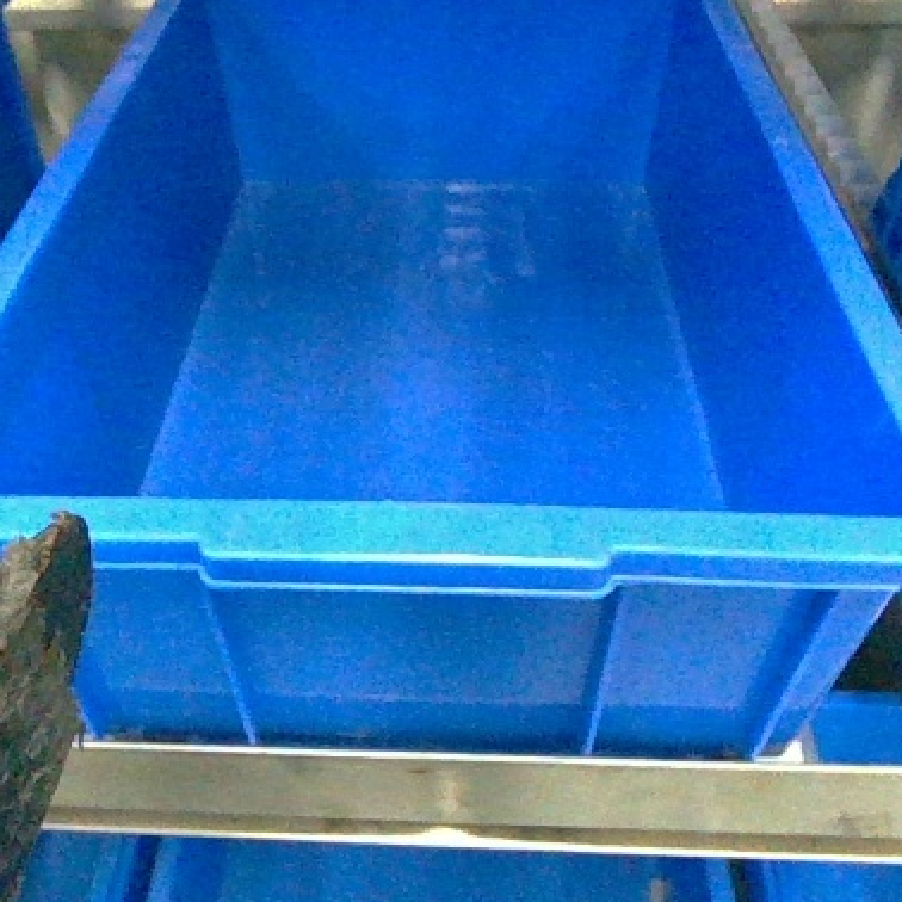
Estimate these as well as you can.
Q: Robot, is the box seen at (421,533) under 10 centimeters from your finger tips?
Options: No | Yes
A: No
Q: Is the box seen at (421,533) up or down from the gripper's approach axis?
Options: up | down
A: down
